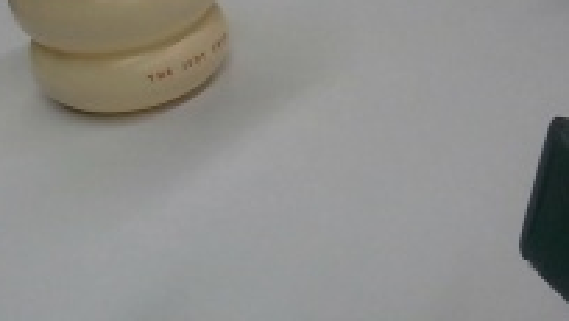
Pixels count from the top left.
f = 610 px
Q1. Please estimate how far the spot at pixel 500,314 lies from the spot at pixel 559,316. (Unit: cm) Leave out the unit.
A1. 1.6

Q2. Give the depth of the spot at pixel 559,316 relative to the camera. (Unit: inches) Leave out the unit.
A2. 7.5

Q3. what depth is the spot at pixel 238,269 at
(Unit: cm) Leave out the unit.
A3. 20.8

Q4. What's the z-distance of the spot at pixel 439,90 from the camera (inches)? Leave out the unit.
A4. 11.5

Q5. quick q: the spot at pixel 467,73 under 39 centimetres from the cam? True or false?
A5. True.

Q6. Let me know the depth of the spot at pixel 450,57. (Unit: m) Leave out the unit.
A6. 0.318

